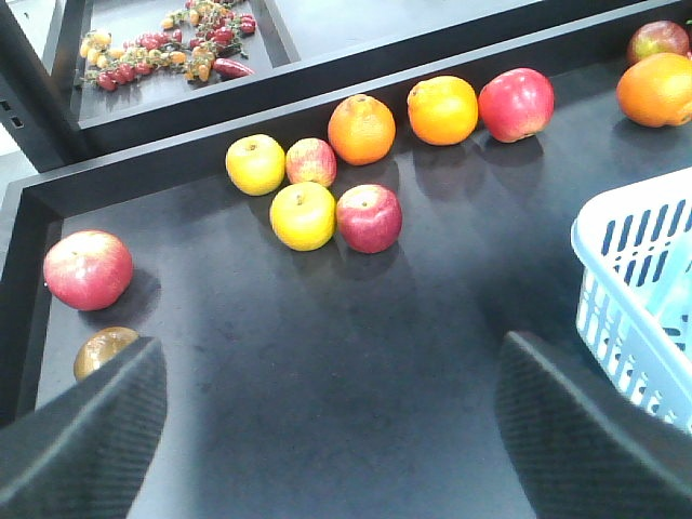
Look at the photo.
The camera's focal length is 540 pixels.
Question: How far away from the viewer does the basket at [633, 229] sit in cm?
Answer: 45.8 centimetres

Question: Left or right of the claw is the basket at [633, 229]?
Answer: Right

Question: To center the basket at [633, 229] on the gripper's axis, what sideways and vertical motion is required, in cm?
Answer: Right: 25.9 centimetres, then down: 9.2 centimetres

